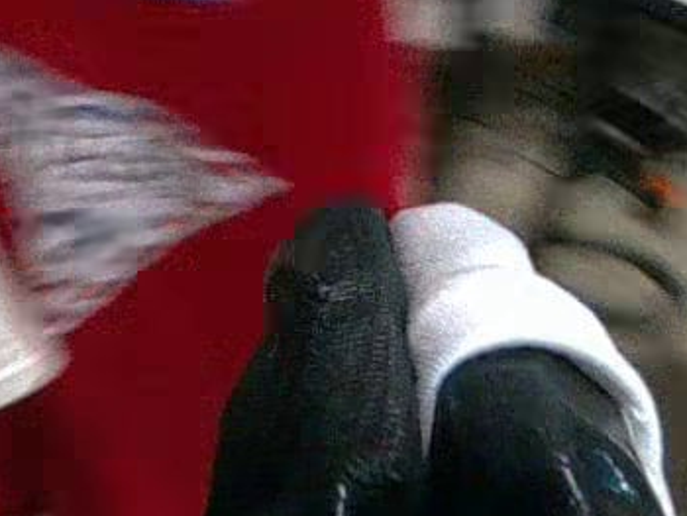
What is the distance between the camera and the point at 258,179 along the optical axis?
0.459 m

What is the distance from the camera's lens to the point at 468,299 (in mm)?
70

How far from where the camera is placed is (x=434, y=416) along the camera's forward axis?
0.211ft

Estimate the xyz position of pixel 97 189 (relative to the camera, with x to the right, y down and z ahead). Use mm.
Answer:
(-151, -42, 482)

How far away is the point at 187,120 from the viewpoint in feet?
1.467

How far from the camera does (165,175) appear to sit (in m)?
0.472

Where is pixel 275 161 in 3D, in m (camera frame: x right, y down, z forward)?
(-0.039, -0.055, 0.450)

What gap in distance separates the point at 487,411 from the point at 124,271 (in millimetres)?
477

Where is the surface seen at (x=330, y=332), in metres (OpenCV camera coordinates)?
(-0.001, 0.006, 0.068)

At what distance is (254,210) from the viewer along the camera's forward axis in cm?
47.2

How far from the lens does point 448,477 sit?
0.062 m

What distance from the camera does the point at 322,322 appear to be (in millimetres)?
68

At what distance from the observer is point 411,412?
2.54 inches
